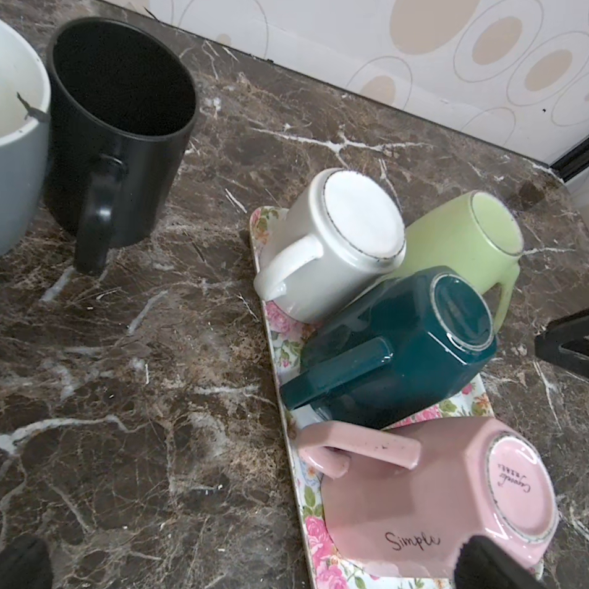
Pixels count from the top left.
### After swapping the pink mug located at [440, 481] with the black mug located at [123, 86], is the black mug located at [123, 86] on the left or right side of the pink mug located at [440, 481], as seen by the camera? Return JSON.
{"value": "right"}

### Viewing this image upside down (turned, not mirrored), which side of the teal mug located at [407, 344] is the black mug located at [123, 86] on, right or left? Return JSON.
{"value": "right"}

### In OpenGL-style texture coordinates with v = 0 at the bottom of the image, which has the greater v, the white mug located at [337, 243] or the pink mug located at [440, 481]? Return JSON.
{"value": "the white mug"}

### Taking max over x of the image's centre point and the pink mug located at [440, 481], which would be picked, the centre or the object? Return JSON.
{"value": "the object"}

### When the green mug located at [465, 236] is dragged toward the photo's centre, which side of it leads, right or left? Return JSON.
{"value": "left"}

### If the camera pans right, will the green mug located at [465, 236] drift toward the middle of the frame? Return JSON.
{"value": "yes"}

